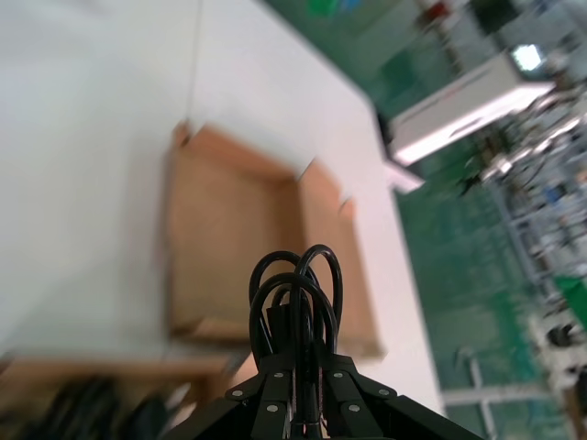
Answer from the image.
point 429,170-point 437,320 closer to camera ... point 437,320
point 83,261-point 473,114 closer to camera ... point 83,261
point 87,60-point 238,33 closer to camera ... point 87,60
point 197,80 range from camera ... 0.543 m
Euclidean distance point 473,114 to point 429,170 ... 1.867 m
